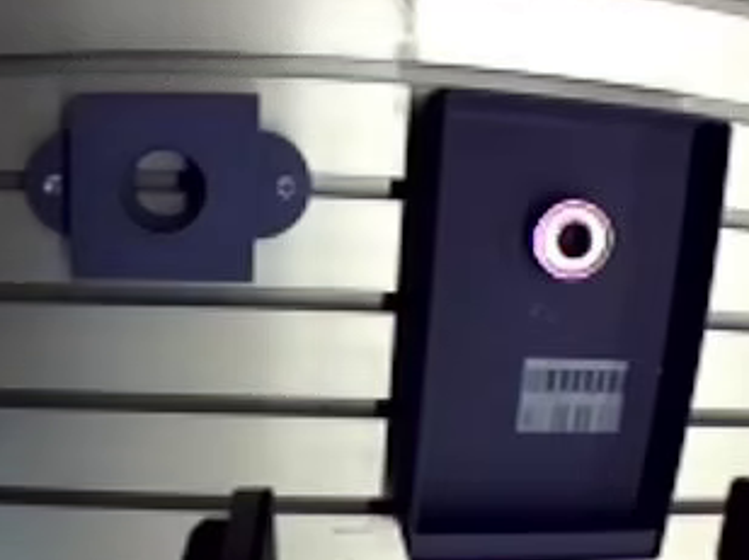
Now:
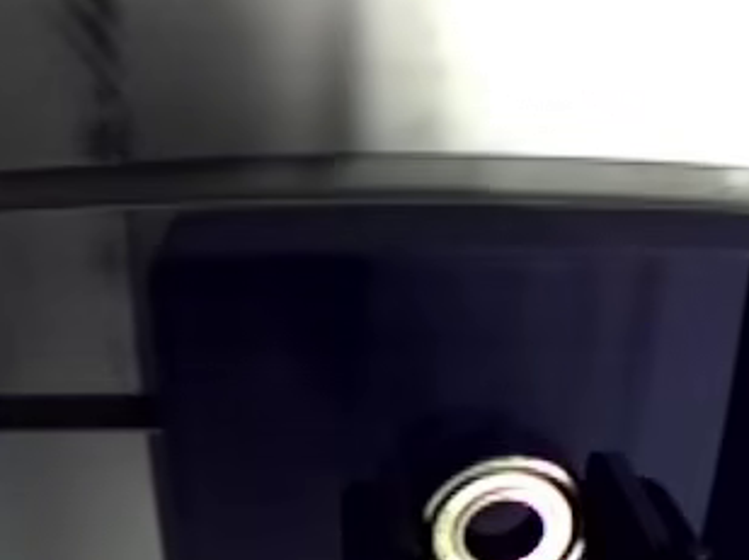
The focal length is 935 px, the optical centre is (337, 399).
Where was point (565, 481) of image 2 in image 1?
[605, 218]
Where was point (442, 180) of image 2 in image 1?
[553, 88]
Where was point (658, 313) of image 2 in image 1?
[650, 158]
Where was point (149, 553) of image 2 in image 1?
[389, 275]
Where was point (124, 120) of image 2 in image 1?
[416, 42]
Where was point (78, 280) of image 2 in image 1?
[382, 116]
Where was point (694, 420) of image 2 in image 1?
[669, 216]
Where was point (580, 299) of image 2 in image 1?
[615, 147]
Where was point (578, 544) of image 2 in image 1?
[619, 250]
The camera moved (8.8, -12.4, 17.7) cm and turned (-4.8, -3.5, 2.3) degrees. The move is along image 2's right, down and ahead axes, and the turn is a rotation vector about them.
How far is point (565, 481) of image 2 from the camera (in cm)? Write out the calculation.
Match in image 1: (605, 218)
Lens distortion: too large to triangulate
Depth ≈ 17.3 cm
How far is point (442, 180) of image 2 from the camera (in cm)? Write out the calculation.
Match in image 1: (553, 88)
Lens distortion: too large to triangulate
Depth ≈ 17.9 cm
